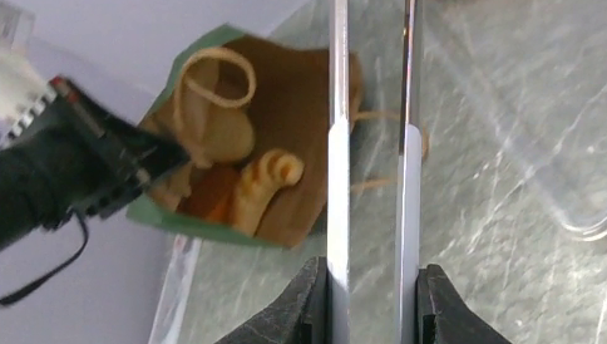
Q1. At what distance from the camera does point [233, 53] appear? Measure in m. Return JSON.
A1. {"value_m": 0.48}

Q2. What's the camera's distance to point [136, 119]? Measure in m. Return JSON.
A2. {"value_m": 0.93}

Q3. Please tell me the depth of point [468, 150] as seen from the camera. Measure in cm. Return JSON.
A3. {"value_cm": 42}

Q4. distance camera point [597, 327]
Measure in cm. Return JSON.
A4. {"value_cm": 29}

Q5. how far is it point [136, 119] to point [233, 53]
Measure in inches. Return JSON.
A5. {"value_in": 20}

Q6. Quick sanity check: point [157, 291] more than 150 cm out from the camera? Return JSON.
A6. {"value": false}

